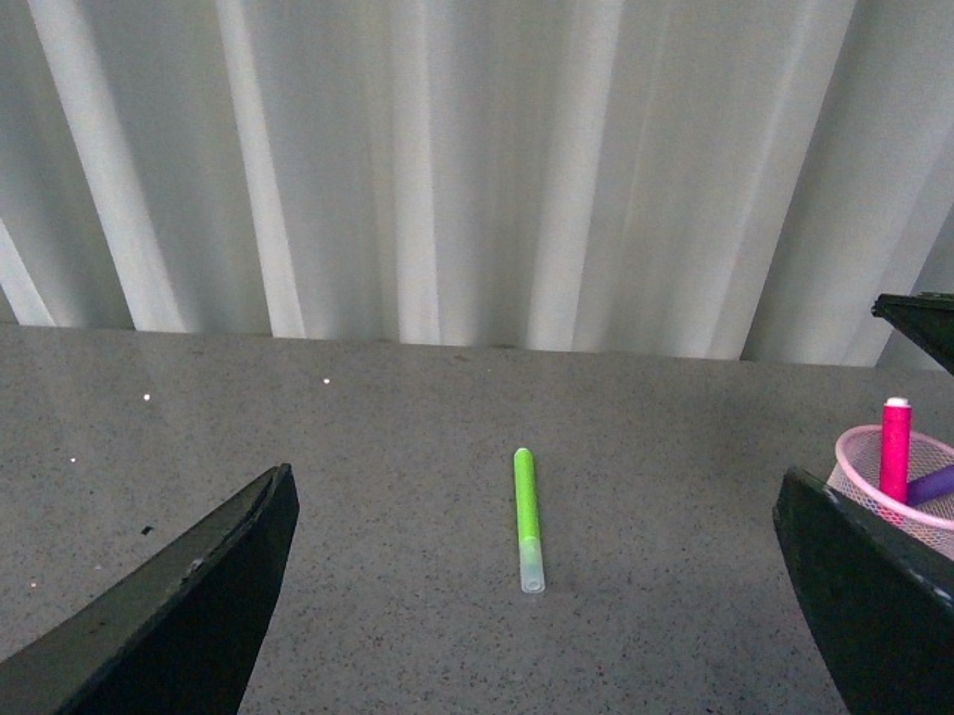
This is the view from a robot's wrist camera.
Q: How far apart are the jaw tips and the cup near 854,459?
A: approx. 14.9 in
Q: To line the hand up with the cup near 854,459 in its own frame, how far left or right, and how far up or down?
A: 9.5 in right, 7.1 in down
